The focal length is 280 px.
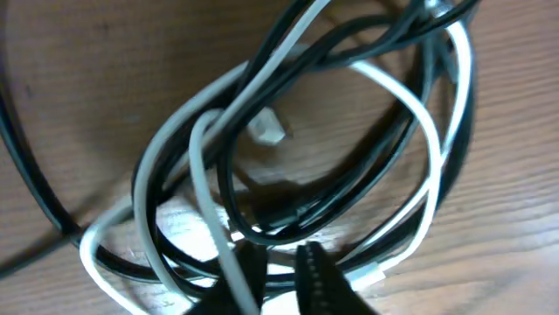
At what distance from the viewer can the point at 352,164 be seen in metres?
0.14

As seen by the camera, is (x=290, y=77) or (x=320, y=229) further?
(x=320, y=229)

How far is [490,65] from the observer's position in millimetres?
142

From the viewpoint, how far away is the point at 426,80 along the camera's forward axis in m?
0.13

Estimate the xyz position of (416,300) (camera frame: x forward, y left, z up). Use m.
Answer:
(0.161, -0.077, -0.082)

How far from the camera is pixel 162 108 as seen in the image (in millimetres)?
120

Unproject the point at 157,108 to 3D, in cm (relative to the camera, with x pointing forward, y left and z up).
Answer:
(12.0, 5.3, 2.1)

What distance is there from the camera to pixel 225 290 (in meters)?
0.06

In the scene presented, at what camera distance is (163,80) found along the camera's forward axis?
118mm

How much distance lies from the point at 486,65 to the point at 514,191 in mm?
73

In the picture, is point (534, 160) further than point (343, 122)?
Yes

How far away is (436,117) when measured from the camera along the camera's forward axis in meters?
0.14

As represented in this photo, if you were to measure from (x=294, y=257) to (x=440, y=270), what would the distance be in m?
0.09

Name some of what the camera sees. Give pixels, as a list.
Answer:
- cables (432, 166)

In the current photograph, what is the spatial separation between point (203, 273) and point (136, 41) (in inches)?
4.05

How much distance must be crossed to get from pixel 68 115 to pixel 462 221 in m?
0.20

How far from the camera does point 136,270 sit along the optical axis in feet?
0.42
